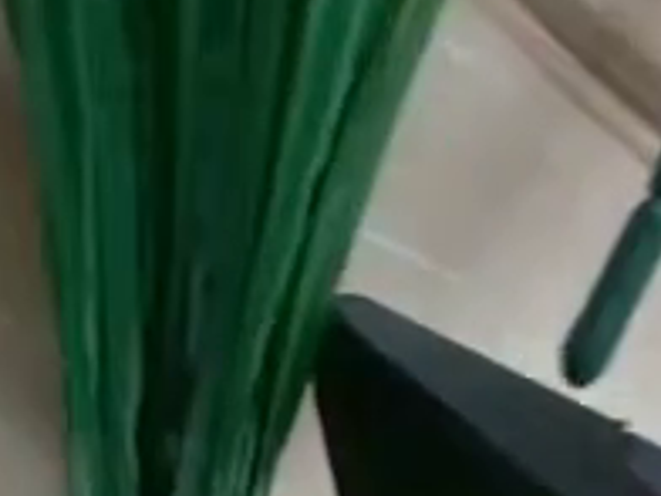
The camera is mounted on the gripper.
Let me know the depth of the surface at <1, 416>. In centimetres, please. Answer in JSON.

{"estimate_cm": 11.2}

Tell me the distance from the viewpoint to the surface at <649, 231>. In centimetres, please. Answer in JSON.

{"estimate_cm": 12.9}

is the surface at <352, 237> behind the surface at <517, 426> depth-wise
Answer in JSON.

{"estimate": true}

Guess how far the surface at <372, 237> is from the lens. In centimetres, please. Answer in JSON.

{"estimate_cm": 12.1}

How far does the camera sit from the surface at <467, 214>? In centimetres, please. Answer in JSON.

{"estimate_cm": 12.4}

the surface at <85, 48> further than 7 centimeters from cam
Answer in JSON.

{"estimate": true}

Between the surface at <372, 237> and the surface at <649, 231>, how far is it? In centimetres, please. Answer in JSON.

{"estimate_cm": 3.0}

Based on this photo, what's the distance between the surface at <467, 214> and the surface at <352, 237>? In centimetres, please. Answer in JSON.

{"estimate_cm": 1.8}

